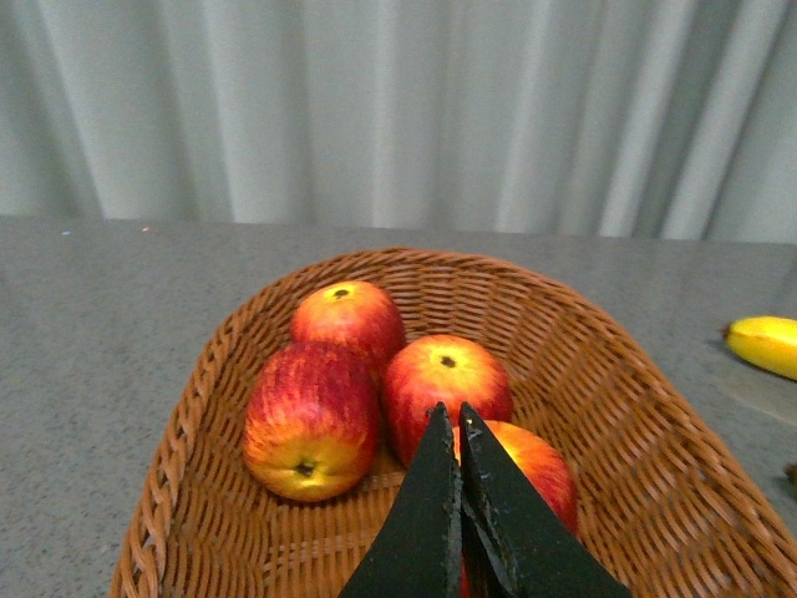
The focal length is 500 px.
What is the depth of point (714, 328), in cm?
42.0
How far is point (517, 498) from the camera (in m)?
0.071
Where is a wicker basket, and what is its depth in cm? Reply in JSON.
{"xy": [676, 520], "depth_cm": 20.9}
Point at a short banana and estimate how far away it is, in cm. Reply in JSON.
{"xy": [762, 339], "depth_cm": 35.5}
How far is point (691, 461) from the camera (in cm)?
21.2
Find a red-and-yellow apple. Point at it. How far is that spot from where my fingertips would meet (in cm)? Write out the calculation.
Where the fingertips would meet: pixel (441, 411), depth ≈ 10.2 cm
Red-and-yellow apple: pixel (311, 424), depth ≈ 21.4 cm
Forward = object depth − fingertip depth = 21.4 − 10.2 = 11.2 cm
Right of the fingertips ≈ -4.6 cm
Down from the fingertips ≈ 2.9 cm
Distance = √(forward² + right² + down²) = √(11.2² + (-4.6)² + 2.9²) = 12.5 cm
